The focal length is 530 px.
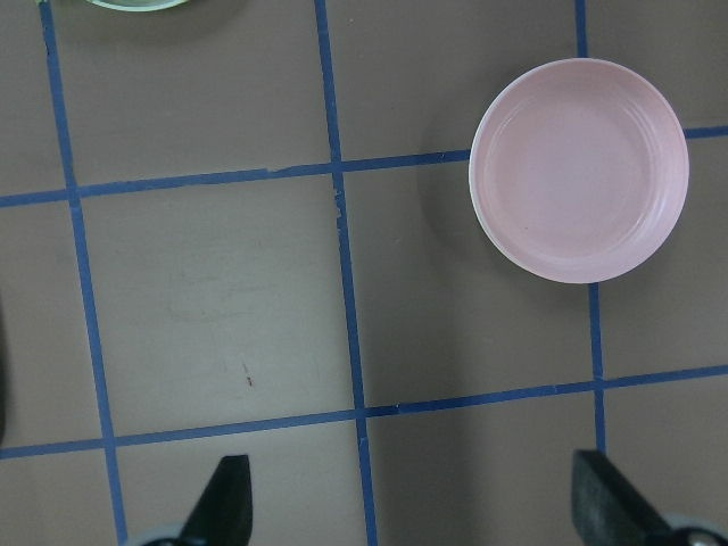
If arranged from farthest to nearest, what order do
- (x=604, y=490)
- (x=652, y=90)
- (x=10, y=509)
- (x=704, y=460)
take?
(x=704, y=460) → (x=10, y=509) → (x=652, y=90) → (x=604, y=490)

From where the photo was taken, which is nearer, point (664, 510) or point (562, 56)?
point (562, 56)

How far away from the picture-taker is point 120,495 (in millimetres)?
516

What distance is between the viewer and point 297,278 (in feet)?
1.66

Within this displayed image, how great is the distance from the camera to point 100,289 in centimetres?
49.4

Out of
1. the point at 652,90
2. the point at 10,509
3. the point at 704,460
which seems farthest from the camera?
the point at 704,460

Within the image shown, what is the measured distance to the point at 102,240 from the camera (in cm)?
49.0

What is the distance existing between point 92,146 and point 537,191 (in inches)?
16.38

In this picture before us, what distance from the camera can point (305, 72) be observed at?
0.49 metres

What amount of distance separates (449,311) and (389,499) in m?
0.20

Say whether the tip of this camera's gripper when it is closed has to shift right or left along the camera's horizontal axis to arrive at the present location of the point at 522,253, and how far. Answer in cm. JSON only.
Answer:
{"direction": "right", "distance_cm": 13.4}

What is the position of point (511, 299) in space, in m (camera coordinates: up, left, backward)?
(-0.024, -0.142, -0.520)

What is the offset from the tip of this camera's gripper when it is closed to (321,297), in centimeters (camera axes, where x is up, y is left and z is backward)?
(3.6, 5.7, -34.8)

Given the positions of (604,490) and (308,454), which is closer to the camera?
(604,490)

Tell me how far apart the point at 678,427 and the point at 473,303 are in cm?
25.5

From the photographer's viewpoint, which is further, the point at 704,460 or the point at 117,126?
the point at 704,460

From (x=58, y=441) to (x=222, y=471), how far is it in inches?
18.36

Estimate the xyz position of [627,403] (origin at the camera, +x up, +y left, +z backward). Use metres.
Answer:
(-0.131, -0.266, -0.538)

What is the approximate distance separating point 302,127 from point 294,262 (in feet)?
0.41

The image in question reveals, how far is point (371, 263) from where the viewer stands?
508 mm

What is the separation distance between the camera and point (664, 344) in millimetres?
534

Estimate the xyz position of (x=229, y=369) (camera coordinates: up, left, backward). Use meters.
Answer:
(-0.091, 0.133, -0.510)

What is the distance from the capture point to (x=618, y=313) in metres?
0.53

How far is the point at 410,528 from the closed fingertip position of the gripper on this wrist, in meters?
0.43

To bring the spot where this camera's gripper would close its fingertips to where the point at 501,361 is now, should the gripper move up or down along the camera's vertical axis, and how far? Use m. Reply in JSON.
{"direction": "down", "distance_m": 0.028}

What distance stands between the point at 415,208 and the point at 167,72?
0.26 metres

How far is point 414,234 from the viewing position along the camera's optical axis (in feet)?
1.67
